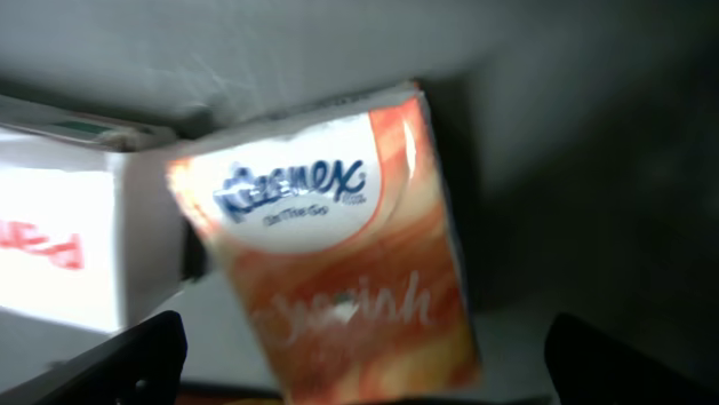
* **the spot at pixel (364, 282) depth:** 85 mm.
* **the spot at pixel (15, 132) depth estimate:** 84 mm.
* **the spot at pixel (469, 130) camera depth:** 100 mm.
